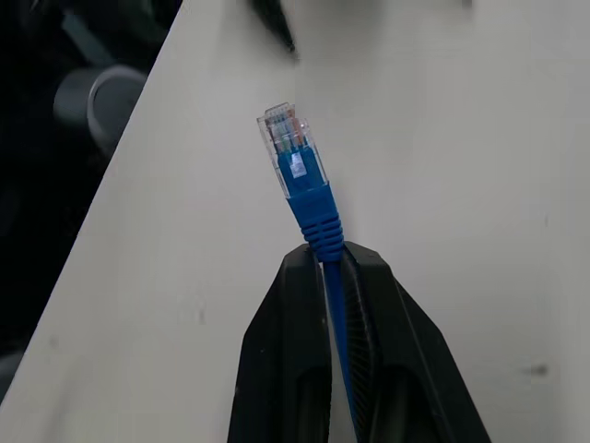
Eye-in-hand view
am i right that the surface at (49,316) is further from camera than the surface at (260,69)
Answer yes or no.
no
am i right that the surface at (337,292) is further from camera than the surface at (553,348)
Answer yes or no.
no
am i right that the surface at (126,84) is further from camera than the surface at (568,407)
Answer yes or no.
yes
How far into the scene is the surface at (550,344), counting from the camera? A rough figure will do. Write numbers in words.
twelve centimetres
